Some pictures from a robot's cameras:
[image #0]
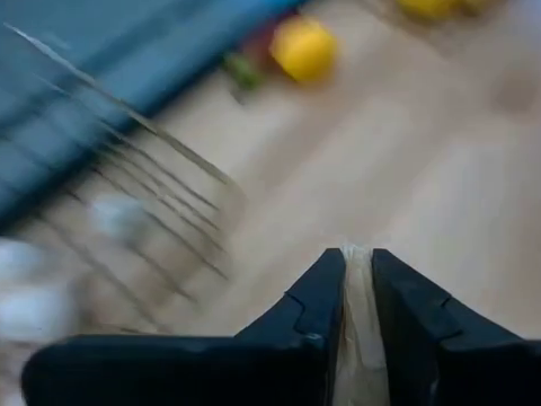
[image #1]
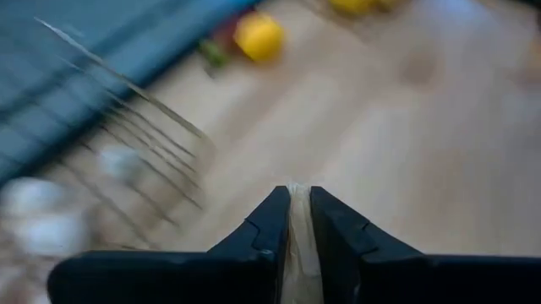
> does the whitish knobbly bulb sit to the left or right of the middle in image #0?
left
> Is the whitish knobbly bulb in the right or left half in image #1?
left
